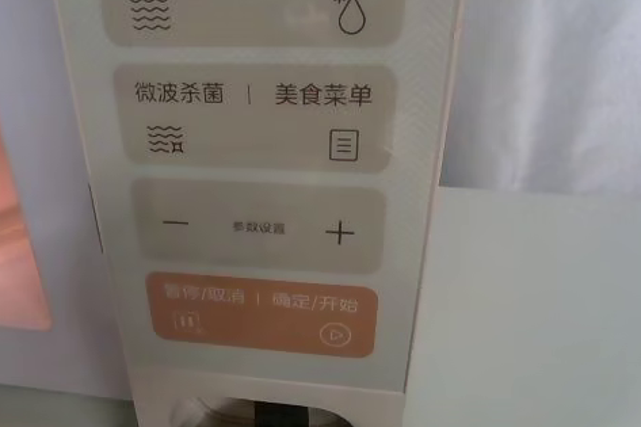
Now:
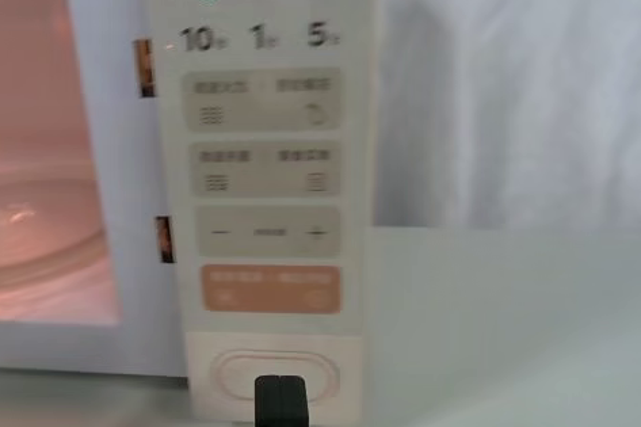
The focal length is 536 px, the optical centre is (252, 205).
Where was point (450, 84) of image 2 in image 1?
[521, 6]
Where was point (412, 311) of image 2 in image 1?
[462, 307]
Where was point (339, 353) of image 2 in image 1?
[366, 410]
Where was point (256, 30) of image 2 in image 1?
out of view
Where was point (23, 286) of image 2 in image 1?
out of view
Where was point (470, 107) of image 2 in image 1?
[545, 37]
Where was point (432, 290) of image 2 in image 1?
[489, 278]
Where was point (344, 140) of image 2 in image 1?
[403, 67]
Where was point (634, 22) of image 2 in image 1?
out of view
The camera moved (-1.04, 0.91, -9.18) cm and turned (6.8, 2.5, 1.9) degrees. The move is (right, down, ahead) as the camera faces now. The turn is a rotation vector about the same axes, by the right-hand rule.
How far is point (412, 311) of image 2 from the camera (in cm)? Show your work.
In image 1: (462, 307)
Lens distortion: small
Corrected for the turn = (462, 307) rotated by (-6.8, -2.5, -1.9) degrees = (445, 366)
Disparity in y = 366 - 311 = 55 px
Pixels from centre = 366 - 205 = 161 px
Depth = (focal length * move down - pixels from centre * move ahead) / disparity = (536 * 0.91 - 161 * (-9.18)) / 55 = (487.76 - (-1477.98)) / 55 = 1965.74 / 55 = 35.7 cm
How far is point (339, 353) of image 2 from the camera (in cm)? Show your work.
In image 1: (366, 410)
Lens distortion: small
Corrected for the turn = (366, 410) rotated by (-6.8, -2.5, -1.9) degrees = (355, 481)
Disparity in y = 481 - 353 = 128 px
Pixels from centre = 481 - 205 = 276 px
Depth = (focal length * move down - pixels from centre * move ahead) / disparity = (536 * 0.91 - 276 * (-9.18)) / 128 = (487.76 - (-2533.68)) / 128 = 3021.44 / 128 = 23.6 cm
